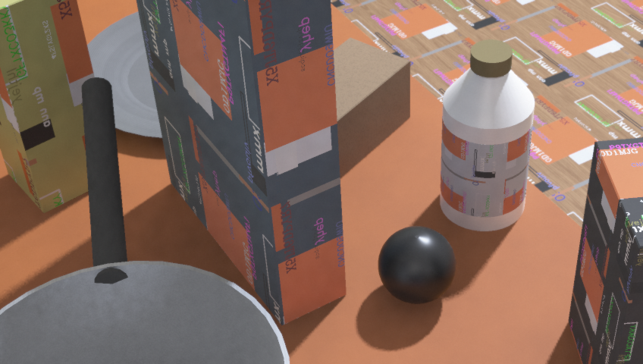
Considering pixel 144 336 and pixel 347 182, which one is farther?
pixel 347 182

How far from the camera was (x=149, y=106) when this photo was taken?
98.9 centimetres

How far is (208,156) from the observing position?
0.78 metres

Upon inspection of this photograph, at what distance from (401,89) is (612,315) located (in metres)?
0.34

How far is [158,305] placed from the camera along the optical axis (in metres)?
0.70

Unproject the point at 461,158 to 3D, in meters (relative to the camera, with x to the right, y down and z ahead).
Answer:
(0.105, -0.017, 0.809)

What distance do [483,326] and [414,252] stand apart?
0.250 ft

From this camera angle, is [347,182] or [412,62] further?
[412,62]

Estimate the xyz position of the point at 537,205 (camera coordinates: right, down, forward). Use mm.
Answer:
(175, 19, 868)

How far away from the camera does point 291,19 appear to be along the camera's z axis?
63.0cm

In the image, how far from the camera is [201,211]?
85.9cm

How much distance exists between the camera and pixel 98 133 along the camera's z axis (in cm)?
74.7

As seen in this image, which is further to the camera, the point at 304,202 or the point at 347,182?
the point at 347,182

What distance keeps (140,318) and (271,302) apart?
0.11 m

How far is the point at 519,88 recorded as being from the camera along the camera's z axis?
78.9cm

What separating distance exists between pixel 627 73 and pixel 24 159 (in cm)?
176.9

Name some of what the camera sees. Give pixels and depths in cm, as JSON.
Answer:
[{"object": "bottle", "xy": [486, 142], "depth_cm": 79.0}]

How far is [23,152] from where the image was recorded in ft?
2.80
